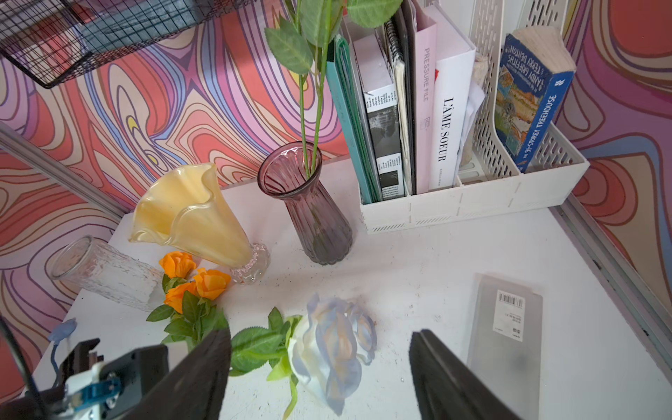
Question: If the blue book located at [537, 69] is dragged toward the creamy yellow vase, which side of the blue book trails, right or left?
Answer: Right.

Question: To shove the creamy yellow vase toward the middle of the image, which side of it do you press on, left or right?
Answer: Left.

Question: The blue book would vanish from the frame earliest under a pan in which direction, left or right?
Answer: Left.

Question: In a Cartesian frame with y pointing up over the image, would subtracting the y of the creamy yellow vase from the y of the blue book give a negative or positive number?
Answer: Positive.

